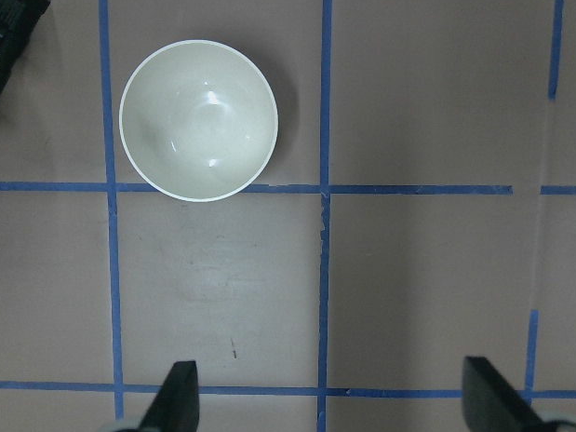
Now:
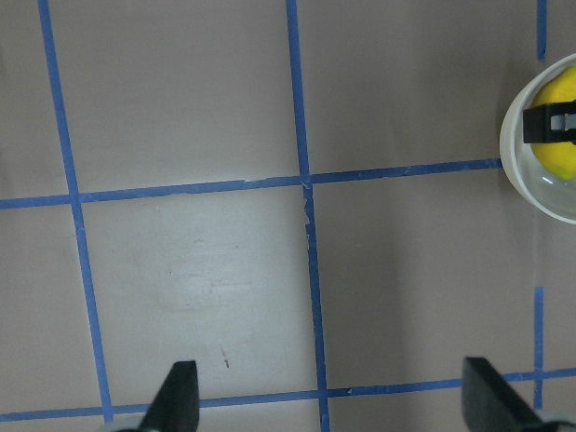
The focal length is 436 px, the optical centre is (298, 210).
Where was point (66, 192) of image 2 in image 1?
[104, 180]
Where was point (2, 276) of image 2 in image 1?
[36, 252]
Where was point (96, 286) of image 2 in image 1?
[121, 270]
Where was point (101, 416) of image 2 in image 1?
[112, 393]
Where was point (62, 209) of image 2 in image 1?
[99, 196]
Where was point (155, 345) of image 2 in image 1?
[170, 331]
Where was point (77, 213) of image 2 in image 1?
[112, 201]
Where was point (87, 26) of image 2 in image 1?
[140, 32]
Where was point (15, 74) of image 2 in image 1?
[70, 69]
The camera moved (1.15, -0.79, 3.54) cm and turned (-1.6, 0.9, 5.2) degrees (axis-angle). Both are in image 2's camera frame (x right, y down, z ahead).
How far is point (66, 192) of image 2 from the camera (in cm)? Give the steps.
In image 1: (104, 180)
Lens distortion: small
Corrected for the turn = (104, 180) rotated by (1.6, -0.9, -5.2) degrees = (93, 186)
Disparity in x = 93 − 66 = 27 px
Pixels from centre = 93 − 298 = -205 px
Depth = (focal length × move right − pixels from centre × move ahead) ÷ disparity = (436 × 1.15 − (-205) × 3.54) ÷ 27 = (501.4 − (-725.7)) ÷ 27 = 1227.1 ÷ 27 = 45.4 cm
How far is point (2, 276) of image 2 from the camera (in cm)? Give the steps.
In image 1: (36, 252)
Lens distortion: small
Corrected for the turn = (36, 252) rotated by (1.6, -0.9, -5.2) degrees = (32, 264)
Disparity in x = 32 − 2 = 30 px
Pixels from centre = 32 − 298 = -266 px
Depth = (focal length × move right − pixels from centre × move ahead) ÷ disparity = (436 × 1.15 − (-266) × 3.54) ÷ 30 = (501.4 − (-941.64)) ÷ 30 = 1443.04 ÷ 30 = 48.1 cm
